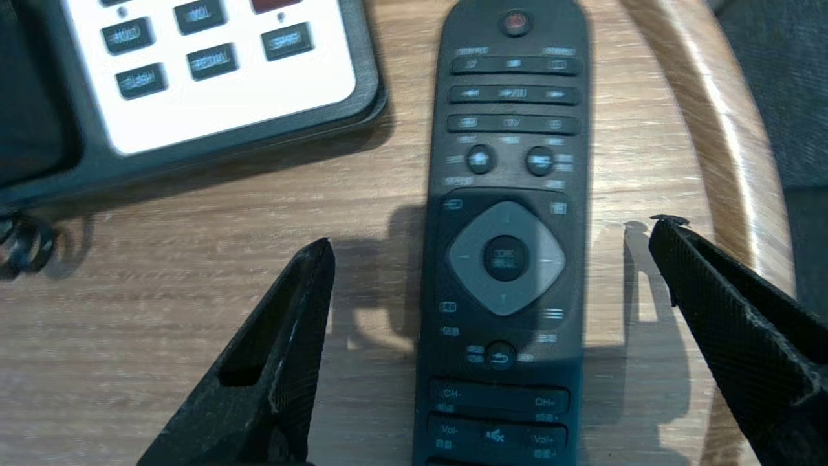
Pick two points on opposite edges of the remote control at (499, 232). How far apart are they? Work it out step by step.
True size ≈ 4.6 cm
Edges: (426, 229), (586, 237)
Size in the image = √((586 - 426)² + (237 - 229)²) = 160 px
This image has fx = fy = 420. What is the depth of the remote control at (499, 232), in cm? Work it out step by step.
Distance = focal length · true size / size in the image = 420 · 4.6 / 160 = 12.1 cm
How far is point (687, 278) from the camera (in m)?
0.091
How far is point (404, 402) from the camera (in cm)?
14.2
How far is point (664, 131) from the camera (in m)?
0.134
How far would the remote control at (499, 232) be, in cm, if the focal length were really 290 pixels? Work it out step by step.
Distance = focal length · true size / size in the image = 290 · 4.6 / 160 = 8.3 cm
